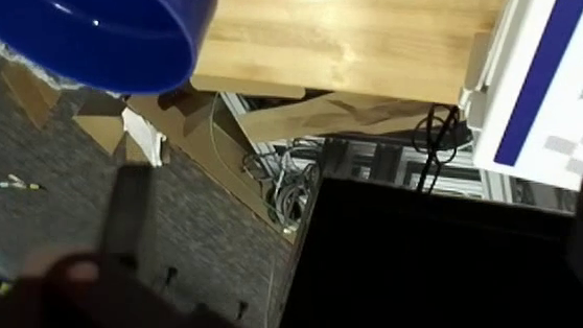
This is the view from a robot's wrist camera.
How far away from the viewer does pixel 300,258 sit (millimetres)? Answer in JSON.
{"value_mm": 963}

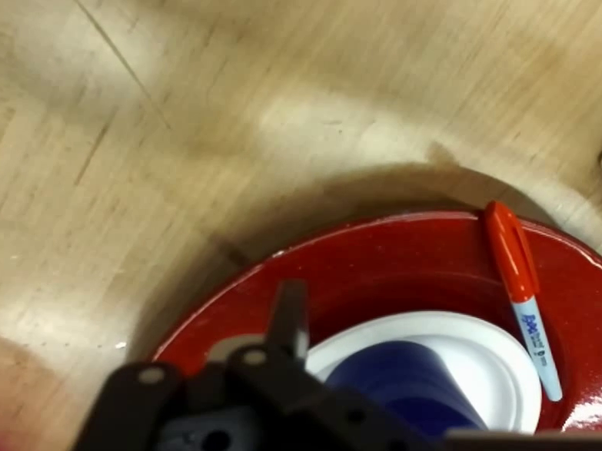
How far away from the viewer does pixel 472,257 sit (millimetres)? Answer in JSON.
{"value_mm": 220}

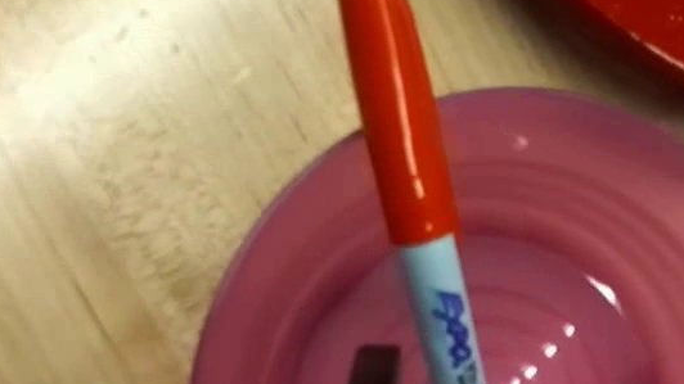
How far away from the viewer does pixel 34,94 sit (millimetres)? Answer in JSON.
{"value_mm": 208}

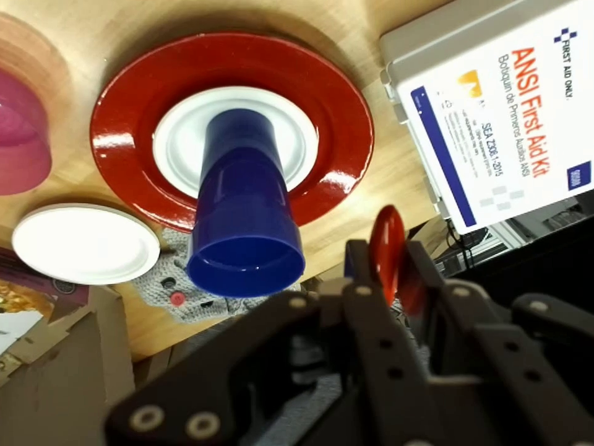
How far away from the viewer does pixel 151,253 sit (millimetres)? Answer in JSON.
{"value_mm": 541}

